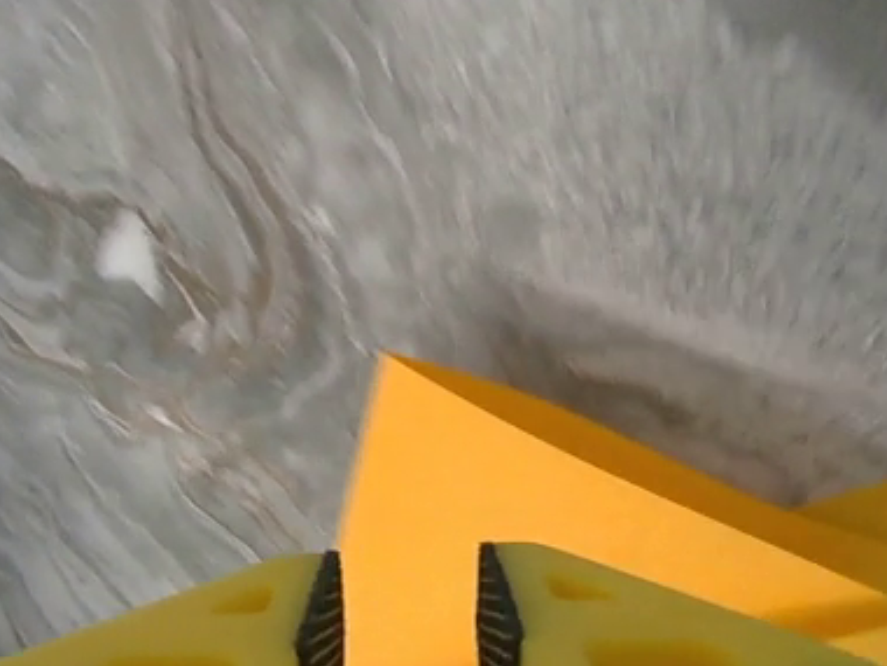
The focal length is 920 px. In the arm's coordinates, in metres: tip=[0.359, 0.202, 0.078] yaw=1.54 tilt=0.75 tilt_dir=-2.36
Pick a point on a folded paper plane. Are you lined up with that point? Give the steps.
Folded paper plane: at (584, 480)
Going straight down, the gripper lands at: (567, 510)
Gap right in the picture ≈ 0.003 m
Gap up in the picture ≈ 0.005 m
Picture right, in the arm's axes = (cos(yaw), sin(yaw)) = (cos(1.54), sin(1.54)) = (0.031, 1.000)
Picture up, in the arm's axes = (-sin(yaw), cos(yaw)) = (-1.000, 0.031)
Move = gap right * picture right + gap up * picture up = 0.003 * (0.031, 1.000) + 0.005 * (-1.000, 0.031) = (-0.005, 0.003) m
Goal = tip + move = (0.359, 0.202) + (-0.005, 0.003) = (0.354, 0.205) m
Length of the move = sqrt((-0.005)^2 + 0.003^2) = 0.006 m
Lined up (within 0.02 m)? 0.006 < 0.02, so yes
